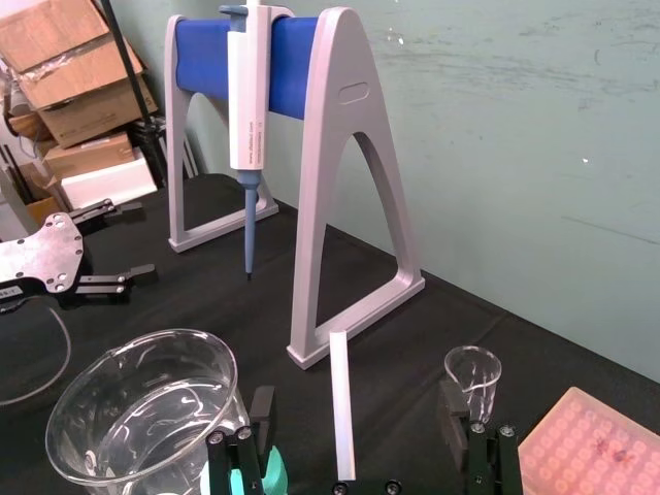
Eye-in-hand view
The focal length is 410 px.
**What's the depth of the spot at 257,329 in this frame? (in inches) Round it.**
~16 in

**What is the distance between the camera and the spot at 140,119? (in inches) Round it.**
~64 in

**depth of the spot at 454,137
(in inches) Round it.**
~26 in

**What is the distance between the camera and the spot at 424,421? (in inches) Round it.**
~12 in

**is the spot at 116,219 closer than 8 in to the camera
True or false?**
false

